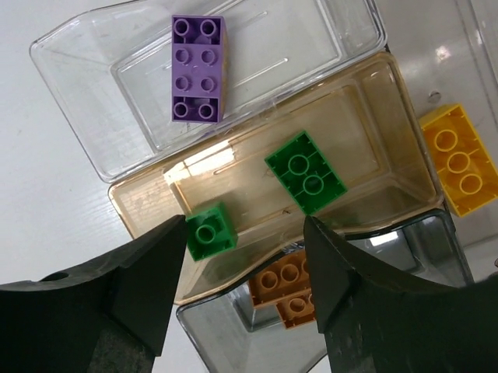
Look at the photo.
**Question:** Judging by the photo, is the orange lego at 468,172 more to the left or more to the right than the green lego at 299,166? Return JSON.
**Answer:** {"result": "right"}

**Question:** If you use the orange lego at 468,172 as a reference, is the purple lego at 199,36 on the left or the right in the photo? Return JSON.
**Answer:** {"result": "left"}

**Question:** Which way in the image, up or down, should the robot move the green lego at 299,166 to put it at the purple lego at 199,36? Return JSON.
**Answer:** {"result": "up"}

